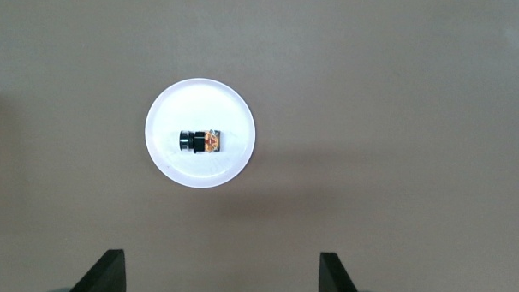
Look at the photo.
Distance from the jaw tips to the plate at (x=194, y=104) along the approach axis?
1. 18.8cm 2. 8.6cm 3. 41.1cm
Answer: 3
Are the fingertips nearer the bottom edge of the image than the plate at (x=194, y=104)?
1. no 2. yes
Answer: 2
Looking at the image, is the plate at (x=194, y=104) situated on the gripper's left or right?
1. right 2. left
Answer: 2
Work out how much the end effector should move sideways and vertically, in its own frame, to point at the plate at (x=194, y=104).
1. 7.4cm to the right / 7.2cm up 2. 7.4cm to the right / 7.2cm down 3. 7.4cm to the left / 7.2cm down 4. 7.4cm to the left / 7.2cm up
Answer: 4
